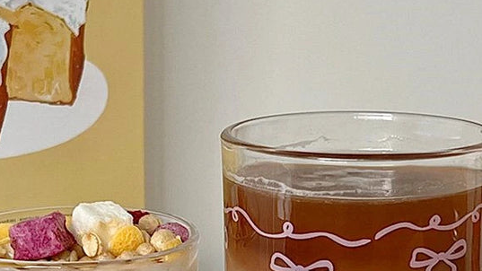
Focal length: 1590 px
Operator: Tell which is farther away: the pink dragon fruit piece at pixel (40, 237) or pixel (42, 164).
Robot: pixel (42, 164)
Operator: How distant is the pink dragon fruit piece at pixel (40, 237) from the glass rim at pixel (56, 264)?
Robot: ~0.6 inches
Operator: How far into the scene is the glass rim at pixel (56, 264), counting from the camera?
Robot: ~19.8 inches
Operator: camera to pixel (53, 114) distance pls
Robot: ~27.6 inches
